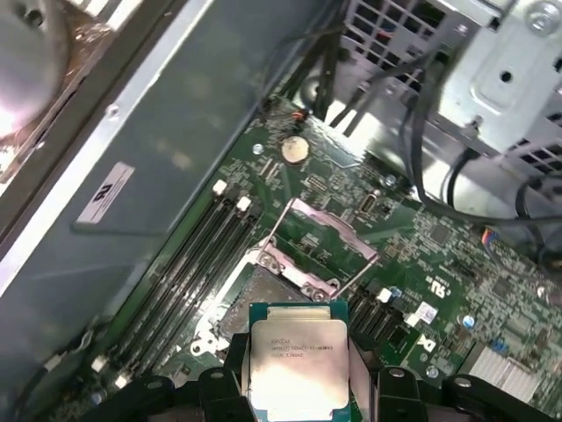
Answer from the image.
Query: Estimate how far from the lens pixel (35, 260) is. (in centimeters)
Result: 13.4
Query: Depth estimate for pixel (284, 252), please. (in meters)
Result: 0.255
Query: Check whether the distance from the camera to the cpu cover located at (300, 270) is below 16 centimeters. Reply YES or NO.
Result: NO
